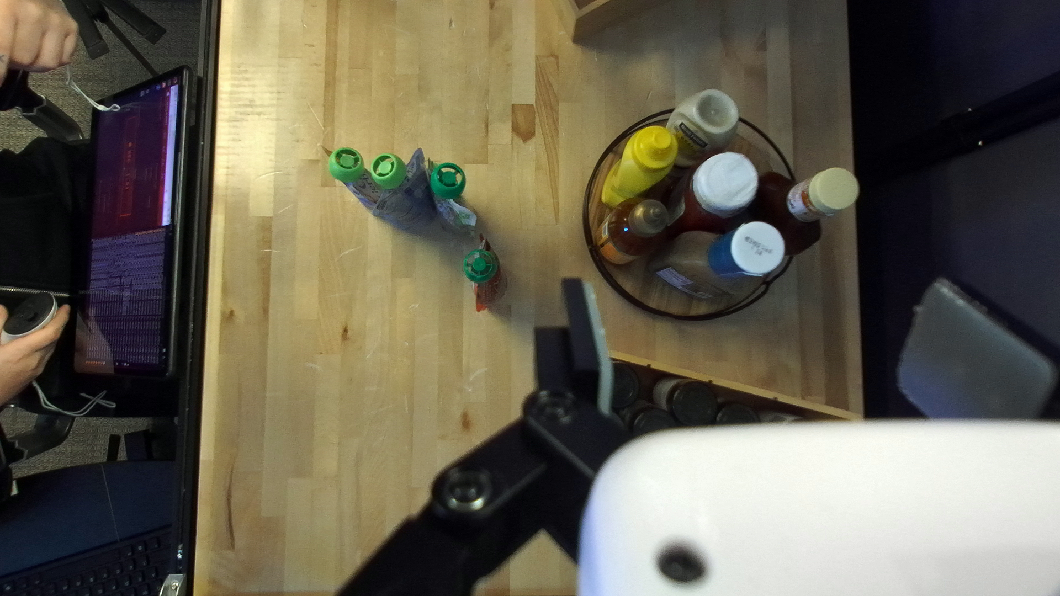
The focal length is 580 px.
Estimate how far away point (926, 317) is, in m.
0.149
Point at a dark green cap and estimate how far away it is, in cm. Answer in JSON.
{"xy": [447, 174], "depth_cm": 53.0}
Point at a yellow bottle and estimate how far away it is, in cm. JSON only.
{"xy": [642, 168], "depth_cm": 53.7}
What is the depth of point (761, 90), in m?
0.702
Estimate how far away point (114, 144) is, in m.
0.745
